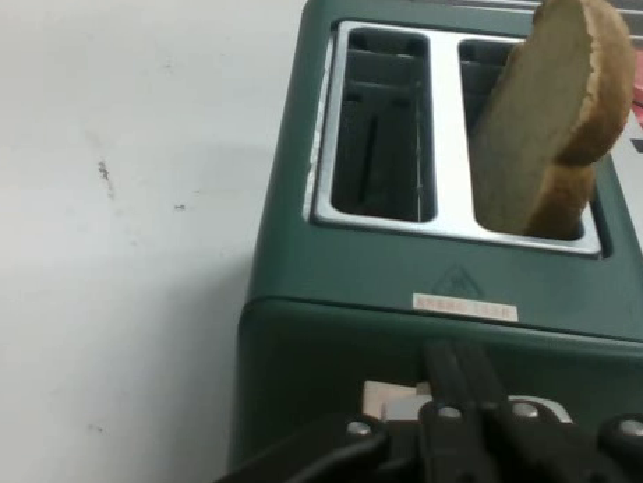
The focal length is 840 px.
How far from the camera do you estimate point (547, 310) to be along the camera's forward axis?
0.799ft

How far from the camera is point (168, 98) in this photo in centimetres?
59.4

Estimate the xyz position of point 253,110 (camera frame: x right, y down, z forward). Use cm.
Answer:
(-4.8, -9.2, 59.3)

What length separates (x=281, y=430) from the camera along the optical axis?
0.861 ft

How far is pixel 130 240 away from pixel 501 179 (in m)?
0.240

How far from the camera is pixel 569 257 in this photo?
26.2cm

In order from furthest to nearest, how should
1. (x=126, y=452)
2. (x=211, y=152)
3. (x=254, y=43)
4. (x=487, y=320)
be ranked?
(x=254, y=43), (x=211, y=152), (x=126, y=452), (x=487, y=320)

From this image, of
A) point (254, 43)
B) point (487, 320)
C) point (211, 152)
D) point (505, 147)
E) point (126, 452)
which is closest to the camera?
point (487, 320)

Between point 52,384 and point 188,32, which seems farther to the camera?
point 188,32

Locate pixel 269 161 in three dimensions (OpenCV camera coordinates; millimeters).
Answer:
(-34, -52, 549)

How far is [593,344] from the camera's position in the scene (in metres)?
0.238

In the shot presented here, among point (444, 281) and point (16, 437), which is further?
point (16, 437)

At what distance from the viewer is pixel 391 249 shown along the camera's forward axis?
0.257 m

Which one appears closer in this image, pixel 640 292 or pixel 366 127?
pixel 640 292

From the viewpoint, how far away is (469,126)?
14.93 inches

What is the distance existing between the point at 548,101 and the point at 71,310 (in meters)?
0.265

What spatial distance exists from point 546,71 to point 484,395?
18.1 centimetres

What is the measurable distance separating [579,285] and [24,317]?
0.288 meters

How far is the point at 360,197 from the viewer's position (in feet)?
1.364

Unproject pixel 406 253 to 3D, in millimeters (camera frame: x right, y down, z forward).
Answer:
(26, 4, 256)

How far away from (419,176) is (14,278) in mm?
244

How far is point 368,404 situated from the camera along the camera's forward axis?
0.233 meters

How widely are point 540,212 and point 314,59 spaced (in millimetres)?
121
